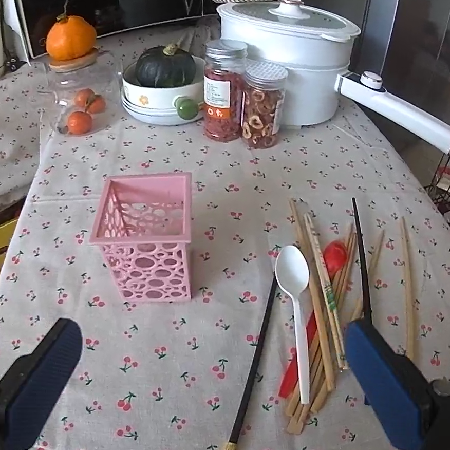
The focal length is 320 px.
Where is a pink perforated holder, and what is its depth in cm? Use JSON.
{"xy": [147, 244], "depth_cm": 22.6}
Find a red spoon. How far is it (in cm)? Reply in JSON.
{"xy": [335, 255], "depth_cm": 32.5}
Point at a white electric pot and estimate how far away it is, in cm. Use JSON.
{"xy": [287, 64], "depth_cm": 39.1}
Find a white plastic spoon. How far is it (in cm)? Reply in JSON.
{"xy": [296, 300], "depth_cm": 28.4}
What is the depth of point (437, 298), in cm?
29.2
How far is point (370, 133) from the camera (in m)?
0.499
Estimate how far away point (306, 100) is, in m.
0.438
